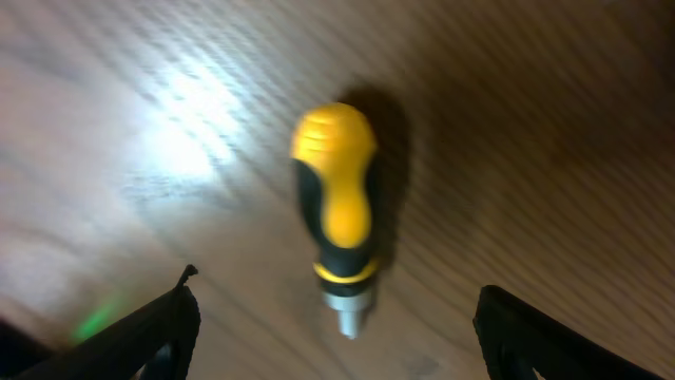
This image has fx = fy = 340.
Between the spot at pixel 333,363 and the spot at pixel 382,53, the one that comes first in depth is the spot at pixel 382,53.
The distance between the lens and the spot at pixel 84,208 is 16.9 centimeters.
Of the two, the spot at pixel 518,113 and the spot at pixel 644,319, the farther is the spot at pixel 644,319.
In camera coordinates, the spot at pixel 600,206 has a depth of 13.1 centimeters.
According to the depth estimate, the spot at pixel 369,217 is 11.8 centimeters from the camera.
